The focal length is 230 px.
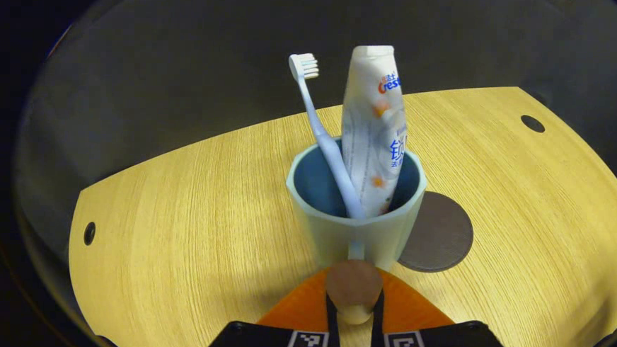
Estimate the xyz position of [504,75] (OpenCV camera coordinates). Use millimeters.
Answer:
(386, -239, 289)

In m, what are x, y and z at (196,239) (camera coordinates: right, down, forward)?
(-0.139, 0.087, 0.239)

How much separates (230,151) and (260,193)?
0.324ft

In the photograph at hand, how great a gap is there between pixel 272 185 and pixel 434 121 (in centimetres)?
25.0

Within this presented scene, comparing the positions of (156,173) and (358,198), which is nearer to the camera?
(358,198)

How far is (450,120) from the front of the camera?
28.3cm

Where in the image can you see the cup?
(356,233)

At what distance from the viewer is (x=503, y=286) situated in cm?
13.3

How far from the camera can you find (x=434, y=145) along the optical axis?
0.852 ft

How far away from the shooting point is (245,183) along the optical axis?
27.3cm

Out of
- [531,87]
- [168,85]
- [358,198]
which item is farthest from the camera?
[531,87]

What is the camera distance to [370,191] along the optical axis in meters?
0.130

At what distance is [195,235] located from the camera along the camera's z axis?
0.796ft

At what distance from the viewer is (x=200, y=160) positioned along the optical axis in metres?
0.313

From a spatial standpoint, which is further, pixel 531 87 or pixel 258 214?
pixel 531 87

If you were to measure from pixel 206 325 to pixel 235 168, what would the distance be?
0.725 ft

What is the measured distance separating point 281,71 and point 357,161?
0.216 m

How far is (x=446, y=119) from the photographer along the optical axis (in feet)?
0.937
